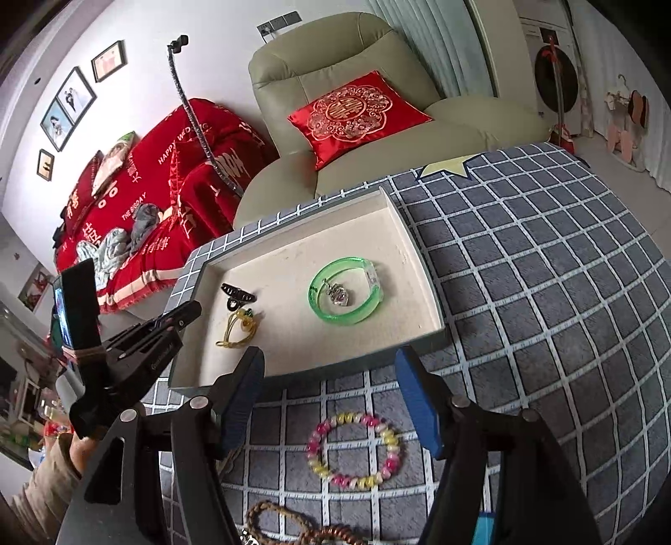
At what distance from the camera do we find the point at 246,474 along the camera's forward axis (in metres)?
0.179

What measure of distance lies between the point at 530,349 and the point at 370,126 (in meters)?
0.762

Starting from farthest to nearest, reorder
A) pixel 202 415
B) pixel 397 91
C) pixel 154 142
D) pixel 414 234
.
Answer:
pixel 154 142 > pixel 397 91 > pixel 414 234 > pixel 202 415

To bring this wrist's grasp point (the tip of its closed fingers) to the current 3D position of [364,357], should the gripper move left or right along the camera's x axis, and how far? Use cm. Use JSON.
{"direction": "right", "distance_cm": 2.5}

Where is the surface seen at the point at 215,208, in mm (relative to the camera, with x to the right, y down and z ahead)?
(-398, -275, 819)

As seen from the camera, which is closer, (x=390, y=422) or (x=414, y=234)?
(x=390, y=422)

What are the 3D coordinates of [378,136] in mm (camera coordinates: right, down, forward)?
(150, -451, 676)

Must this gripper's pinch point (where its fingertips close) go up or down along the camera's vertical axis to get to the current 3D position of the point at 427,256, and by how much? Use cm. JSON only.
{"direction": "up", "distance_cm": 6.6}

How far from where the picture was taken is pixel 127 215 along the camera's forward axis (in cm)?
131.4

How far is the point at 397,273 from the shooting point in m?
0.249

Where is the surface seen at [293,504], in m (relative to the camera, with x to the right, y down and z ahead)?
(-0.028, 0.174, 0.149)

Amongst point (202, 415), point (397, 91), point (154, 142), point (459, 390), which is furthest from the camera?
point (154, 142)

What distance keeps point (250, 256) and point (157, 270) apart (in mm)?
886

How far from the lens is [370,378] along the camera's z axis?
0.199m

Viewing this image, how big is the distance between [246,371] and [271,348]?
0.537 feet

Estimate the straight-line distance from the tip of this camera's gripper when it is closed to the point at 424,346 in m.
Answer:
0.086

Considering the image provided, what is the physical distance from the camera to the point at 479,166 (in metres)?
0.303

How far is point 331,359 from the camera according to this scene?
22.0cm

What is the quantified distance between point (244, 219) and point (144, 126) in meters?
1.491

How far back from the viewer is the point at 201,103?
1.083 m

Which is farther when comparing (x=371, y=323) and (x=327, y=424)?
(x=371, y=323)

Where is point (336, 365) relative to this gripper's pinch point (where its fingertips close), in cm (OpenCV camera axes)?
(0.5, 2.3, 5.9)

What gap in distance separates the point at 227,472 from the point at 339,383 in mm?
145

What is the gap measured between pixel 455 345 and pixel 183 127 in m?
1.598

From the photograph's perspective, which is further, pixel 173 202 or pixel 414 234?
pixel 173 202

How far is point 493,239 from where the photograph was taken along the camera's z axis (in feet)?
0.738

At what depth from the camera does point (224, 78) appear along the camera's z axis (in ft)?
3.524
